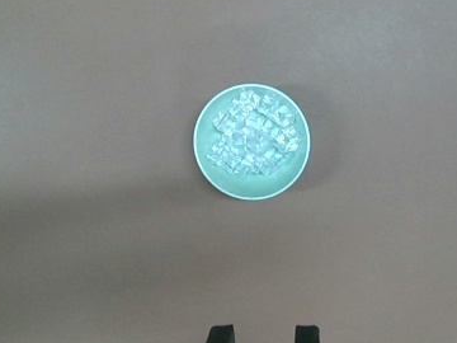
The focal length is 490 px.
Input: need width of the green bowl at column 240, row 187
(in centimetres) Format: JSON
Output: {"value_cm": 13.7}
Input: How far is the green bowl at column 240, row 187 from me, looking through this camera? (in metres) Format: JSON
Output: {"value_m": 0.596}
